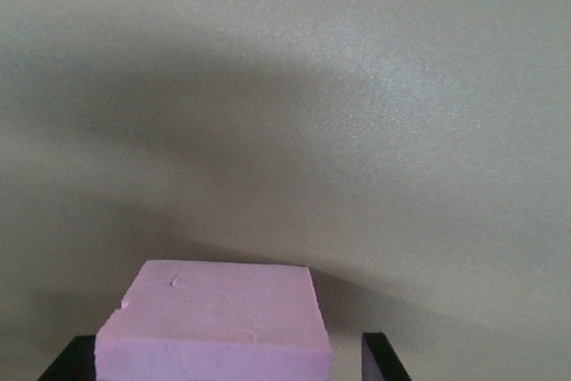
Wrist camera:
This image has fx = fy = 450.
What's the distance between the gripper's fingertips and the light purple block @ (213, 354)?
About 1.8 in.
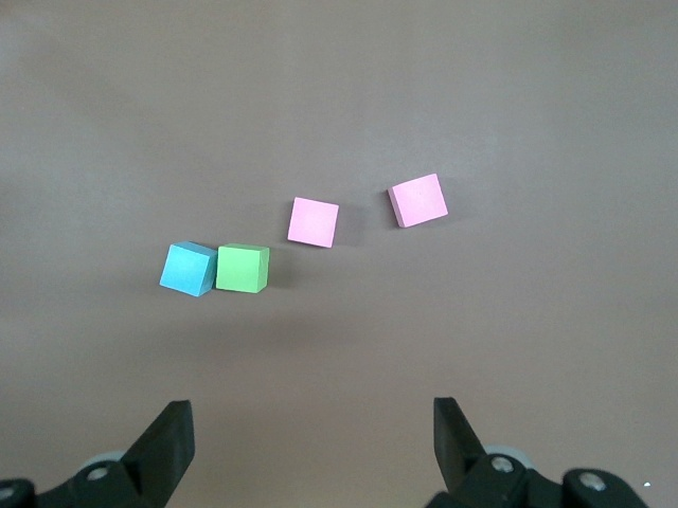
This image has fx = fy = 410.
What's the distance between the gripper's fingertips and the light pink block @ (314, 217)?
About 16.5 in.
